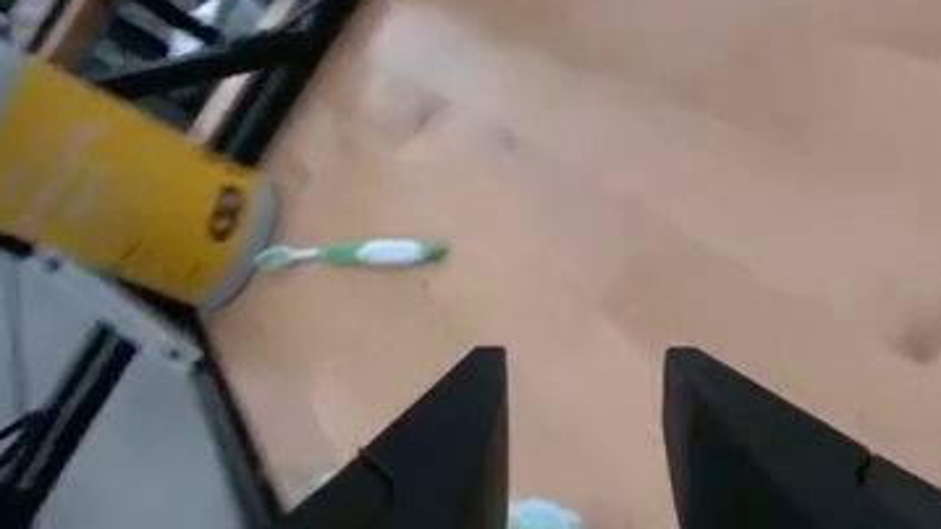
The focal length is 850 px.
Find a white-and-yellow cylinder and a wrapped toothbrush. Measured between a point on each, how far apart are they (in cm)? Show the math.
White-and-yellow cylinder: at (87, 168), depth ≈ 52.9 cm
Wrapped toothbrush: at (347, 257), depth ≈ 51.4 cm
Gap in the image plane ≈ 17.5 cm
Depth gap = 52.9 - 51.4 = 1.5 cm
Distance = sqrt(gap in the image plane^2 + depth gap^2) = sqrt(17.5^2 + 1.5^2) = 17.6 cm
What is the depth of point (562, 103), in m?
0.434
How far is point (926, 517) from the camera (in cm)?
6.3
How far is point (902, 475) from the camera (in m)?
0.071
